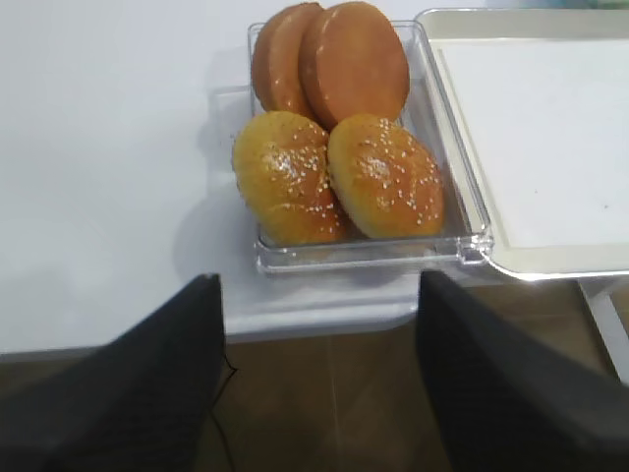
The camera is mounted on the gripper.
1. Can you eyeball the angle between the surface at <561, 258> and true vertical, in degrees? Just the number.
61
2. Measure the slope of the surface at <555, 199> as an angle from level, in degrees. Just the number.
1
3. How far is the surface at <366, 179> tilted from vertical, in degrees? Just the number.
72
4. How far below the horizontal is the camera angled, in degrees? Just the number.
60
